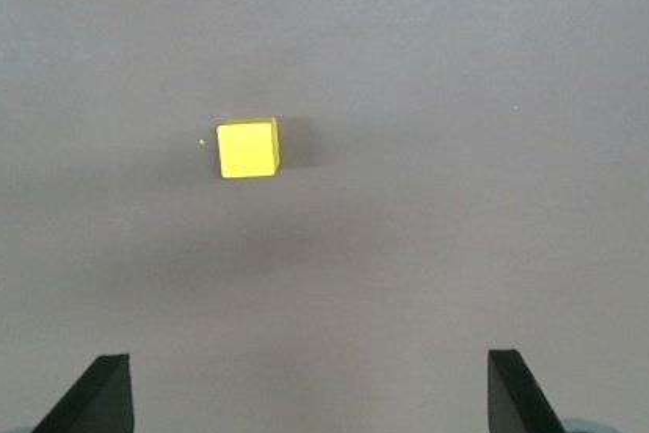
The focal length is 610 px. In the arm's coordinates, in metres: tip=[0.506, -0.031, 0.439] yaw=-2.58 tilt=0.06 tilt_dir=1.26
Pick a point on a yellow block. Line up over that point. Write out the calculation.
Yellow block: pixel (248, 148)
Where the gripper would land: (354, 134)
Offset right in the picture ≈ -0.095 m
Offset up in the picture ≈ -0.005 m
Picture right, in the arm's axes = (cos(yaw), sin(yaw)) = (cos(-2.58), sin(-2.58)) = (-0.846, -0.533)
Picture up, in the arm's axes = (-sin(yaw), cos(yaw)) = (0.533, -0.846)
Move = offset right × picture right + offset up × picture up = -0.095 × (-0.846, -0.533) + (-0.005) × (0.533, -0.846) = (0.078, 0.055) m
Goal = tip + move = (0.506, -0.031) + (0.078, 0.055) = (0.584, 0.024) m
Length of the move = √(0.078² + 0.055²) = 0.095 m
Already lined up (within 0.02 m)? 0.095 ≥ 0.02, so no
